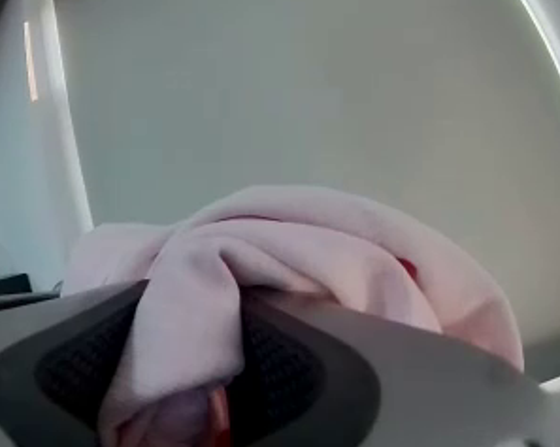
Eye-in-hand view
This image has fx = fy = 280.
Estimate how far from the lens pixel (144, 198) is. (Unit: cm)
89.2 cm
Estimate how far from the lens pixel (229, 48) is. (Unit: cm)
65.7 cm
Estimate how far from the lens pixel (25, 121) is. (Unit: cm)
90.2 cm
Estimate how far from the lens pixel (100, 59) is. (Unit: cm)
83.2 cm
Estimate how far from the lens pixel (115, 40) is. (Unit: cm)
78.3 cm
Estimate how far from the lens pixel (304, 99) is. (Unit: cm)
63.7 cm
